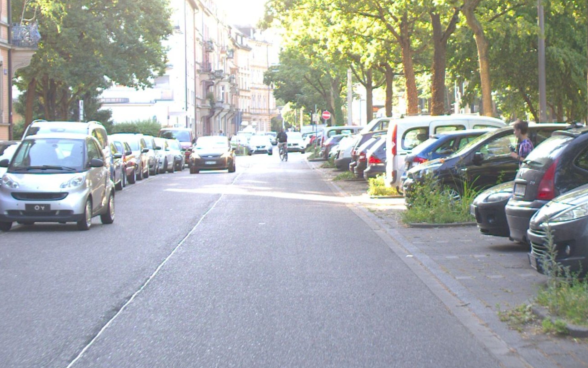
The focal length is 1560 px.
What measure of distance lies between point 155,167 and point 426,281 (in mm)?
36676

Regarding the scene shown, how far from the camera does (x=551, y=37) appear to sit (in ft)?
205

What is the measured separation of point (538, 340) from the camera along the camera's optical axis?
1119 cm

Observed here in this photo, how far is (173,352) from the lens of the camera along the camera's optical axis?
429 inches

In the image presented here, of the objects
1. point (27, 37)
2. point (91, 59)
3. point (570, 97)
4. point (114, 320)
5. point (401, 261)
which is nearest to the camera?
point (114, 320)

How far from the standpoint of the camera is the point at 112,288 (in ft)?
50.4

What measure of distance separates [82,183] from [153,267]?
24.4ft

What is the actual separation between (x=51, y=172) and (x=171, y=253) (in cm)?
614

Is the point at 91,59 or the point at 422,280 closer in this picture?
the point at 422,280

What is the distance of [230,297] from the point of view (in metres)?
14.4

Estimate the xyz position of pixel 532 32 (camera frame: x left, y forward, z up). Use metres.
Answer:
(-9.01, 58.58, 5.67)

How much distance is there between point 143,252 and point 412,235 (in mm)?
4274

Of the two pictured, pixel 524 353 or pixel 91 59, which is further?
pixel 91 59

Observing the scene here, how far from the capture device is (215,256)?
19036 mm

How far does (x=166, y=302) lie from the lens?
14.0 metres

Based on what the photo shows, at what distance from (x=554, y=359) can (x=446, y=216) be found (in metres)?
13.6

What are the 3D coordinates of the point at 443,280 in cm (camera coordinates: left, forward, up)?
(-152, 1587, -98)

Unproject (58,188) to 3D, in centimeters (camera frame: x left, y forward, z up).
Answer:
(376, 2486, -7)

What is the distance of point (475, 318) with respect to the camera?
12.7 meters

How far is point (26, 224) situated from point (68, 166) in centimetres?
169

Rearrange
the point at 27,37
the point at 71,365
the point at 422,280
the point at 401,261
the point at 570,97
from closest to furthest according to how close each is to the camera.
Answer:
1. the point at 71,365
2. the point at 422,280
3. the point at 401,261
4. the point at 27,37
5. the point at 570,97

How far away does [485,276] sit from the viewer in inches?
628

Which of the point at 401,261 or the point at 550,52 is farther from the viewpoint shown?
the point at 550,52
